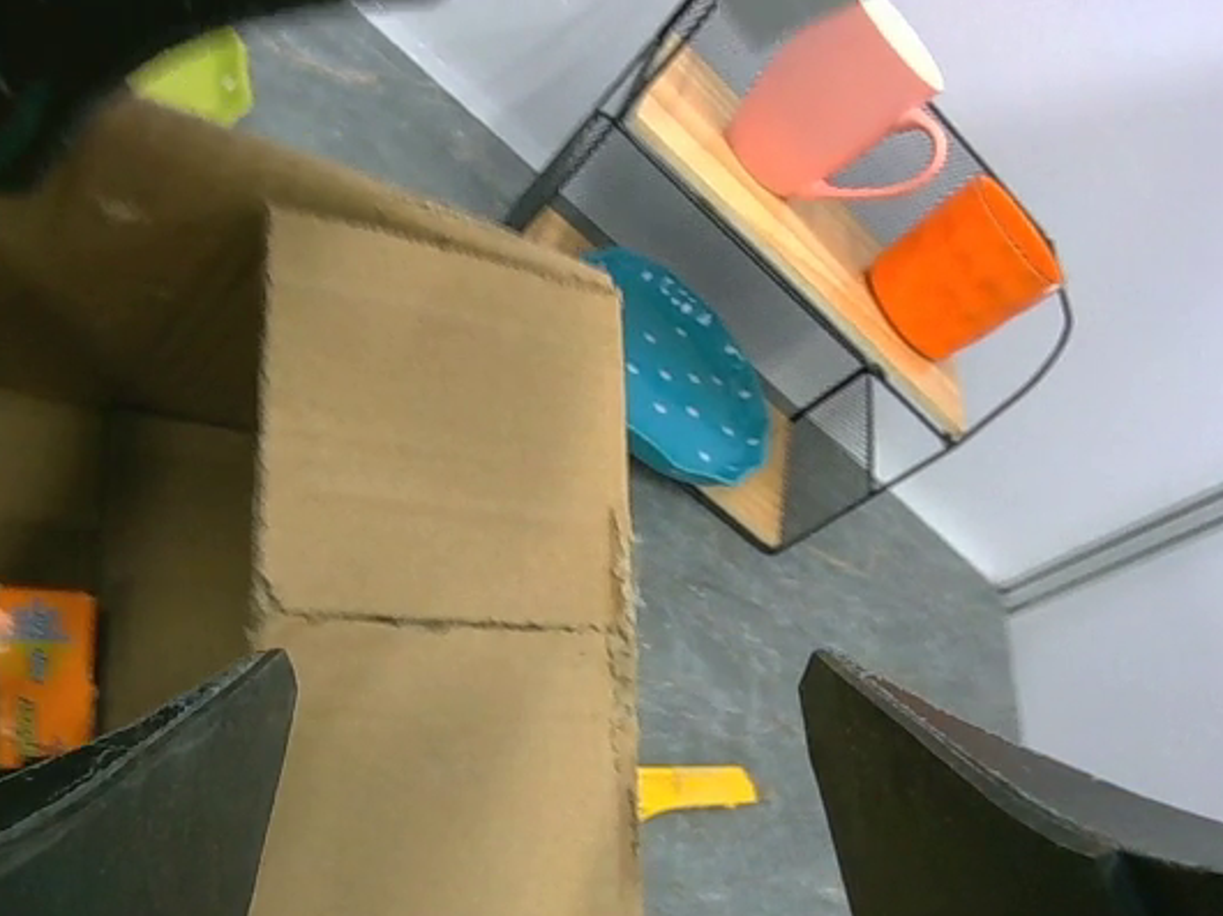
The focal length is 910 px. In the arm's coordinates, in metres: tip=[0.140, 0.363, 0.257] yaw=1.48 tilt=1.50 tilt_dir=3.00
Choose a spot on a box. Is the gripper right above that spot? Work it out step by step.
Box: at (317, 428)
Going straight down, the gripper lands at: (407, 761)
Gap right in the picture ≈ -0.035 m
Gap up in the picture ≈ 0.057 m
Picture right, in the arm's axes = (cos(yaw), sin(yaw)) = (cos(1.48), sin(1.48)) = (0.091, 0.996)
Picture up, in the arm's axes = (-sin(yaw), cos(yaw)) = (-0.996, 0.091)
Move = gap right * picture right + gap up * picture up = -0.035 * (0.091, 0.996) + 0.057 * (-0.996, 0.091) = (-0.060, -0.030) m
New position = tip + move = (0.140, 0.363) + (-0.060, -0.030) = (0.080, 0.333) m
Distance to move = sqrt((-0.060)^2 + (-0.030)^2) = 0.067 m
Lined up (within 0.02 m)? 0.067 >= 0.02, so no
